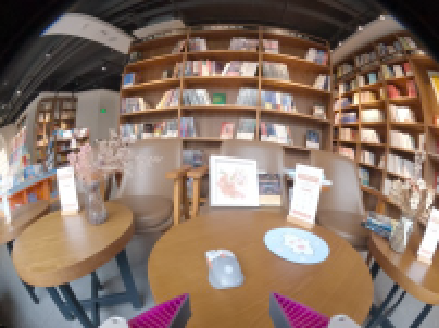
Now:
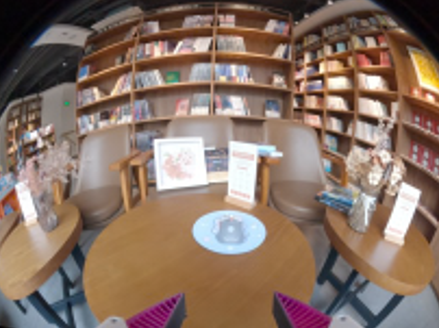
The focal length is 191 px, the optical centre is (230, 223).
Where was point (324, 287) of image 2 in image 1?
hidden
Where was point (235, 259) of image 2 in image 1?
[308, 268]
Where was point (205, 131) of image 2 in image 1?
[257, 155]
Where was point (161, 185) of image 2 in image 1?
[215, 201]
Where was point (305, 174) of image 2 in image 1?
[345, 204]
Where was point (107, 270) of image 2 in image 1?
[179, 269]
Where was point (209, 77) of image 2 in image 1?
[255, 103]
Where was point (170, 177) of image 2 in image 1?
[224, 194]
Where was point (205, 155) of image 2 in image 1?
[258, 177]
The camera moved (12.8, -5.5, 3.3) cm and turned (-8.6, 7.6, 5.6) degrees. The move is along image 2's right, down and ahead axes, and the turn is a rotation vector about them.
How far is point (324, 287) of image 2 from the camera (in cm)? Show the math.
In image 1: hidden, so can't triangulate
Depth ≈ 94.0 cm
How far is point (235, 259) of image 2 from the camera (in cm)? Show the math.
In image 1: (308, 268)
Lens distortion: too large to triangulate
Depth ≈ 43.1 cm
